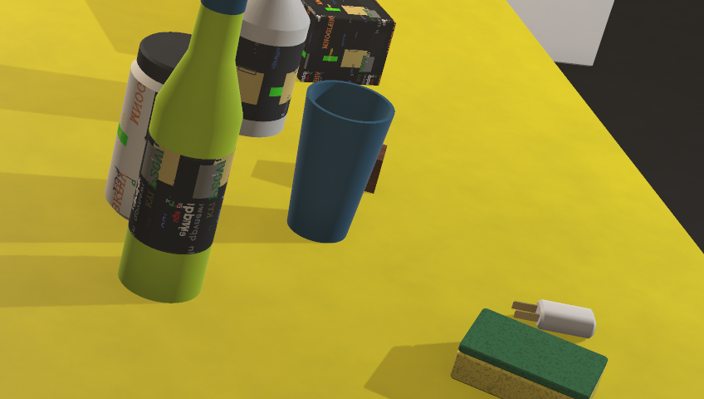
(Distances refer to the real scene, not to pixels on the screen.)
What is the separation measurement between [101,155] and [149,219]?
206mm

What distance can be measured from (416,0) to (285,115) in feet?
1.295

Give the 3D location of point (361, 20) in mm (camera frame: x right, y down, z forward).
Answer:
(8, -159, 1657)

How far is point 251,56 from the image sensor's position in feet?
4.962

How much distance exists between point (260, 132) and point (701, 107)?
220.7 centimetres

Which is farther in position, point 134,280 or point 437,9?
point 437,9

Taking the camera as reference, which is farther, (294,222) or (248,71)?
(248,71)

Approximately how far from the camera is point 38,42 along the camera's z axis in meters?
1.605

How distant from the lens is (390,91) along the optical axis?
1.696 m

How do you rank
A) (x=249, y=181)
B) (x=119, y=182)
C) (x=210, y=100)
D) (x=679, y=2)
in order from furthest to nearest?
(x=679, y=2)
(x=249, y=181)
(x=119, y=182)
(x=210, y=100)

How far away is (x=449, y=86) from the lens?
174.1 cm

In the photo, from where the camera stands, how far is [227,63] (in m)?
1.225

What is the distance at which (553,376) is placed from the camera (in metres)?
1.273

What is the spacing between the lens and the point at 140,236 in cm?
127.3

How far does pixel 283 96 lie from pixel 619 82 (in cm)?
216.7

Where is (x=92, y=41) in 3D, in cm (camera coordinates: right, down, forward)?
(-22.8, -13.9, 163.5)

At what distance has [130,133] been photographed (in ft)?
4.413
